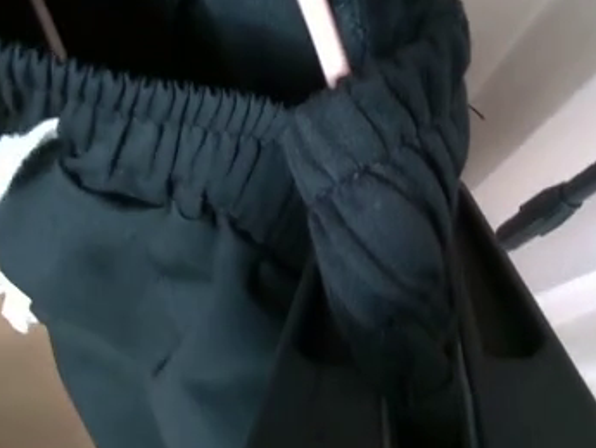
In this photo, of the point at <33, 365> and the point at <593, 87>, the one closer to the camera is the point at <593, 87>.
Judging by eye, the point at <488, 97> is 739 mm from the camera.
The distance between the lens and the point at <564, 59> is 611 mm.
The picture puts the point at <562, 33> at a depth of 592 mm.
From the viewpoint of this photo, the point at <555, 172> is 740 mm away.
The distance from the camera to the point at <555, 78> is 637 mm.
